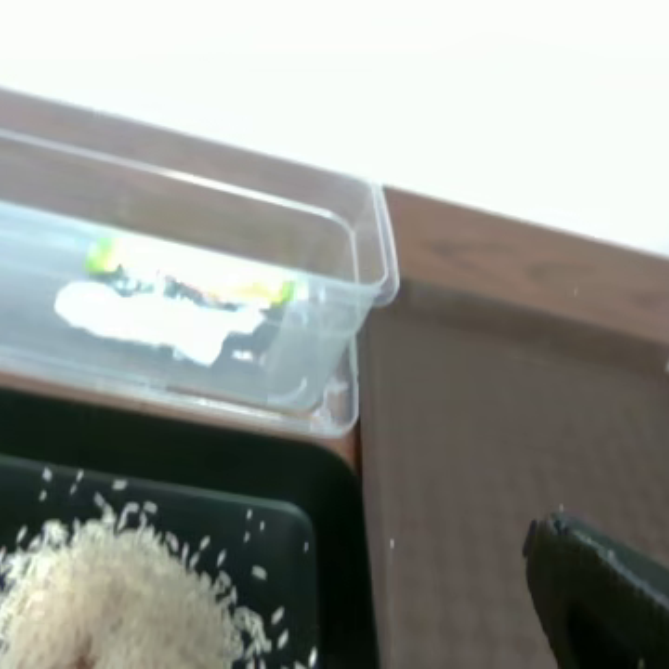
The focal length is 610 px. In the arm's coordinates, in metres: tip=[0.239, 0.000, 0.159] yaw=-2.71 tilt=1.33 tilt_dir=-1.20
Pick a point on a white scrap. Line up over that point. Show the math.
White scrap: at (149, 316)
Going straight down, the gripper lands: below the image
Gap right in the image: about -0.027 m
Gap up in the image: about 0.188 m
Image right, in the arm's axes = (cos(yaw), sin(yaw)) = (cos(-2.71), sin(-2.71)) = (-0.908, -0.418)
Image up, in the arm's axes = (-sin(yaw), cos(yaw)) = (0.418, -0.908)
Move = gap right * image right + gap up * image up = -0.027 * (-0.908, -0.418) + 0.188 * (0.418, -0.908) = (0.103, -0.159) m
Goal = tip + move = (0.239, 0.000) + (0.103, -0.159) = (0.342, -0.159) m
Distance to move = sqrt(0.103^2 + (-0.159)^2) = 0.189 m
Lined up to begin with (within 0.02 m)? 0.189 >= 0.02, so no
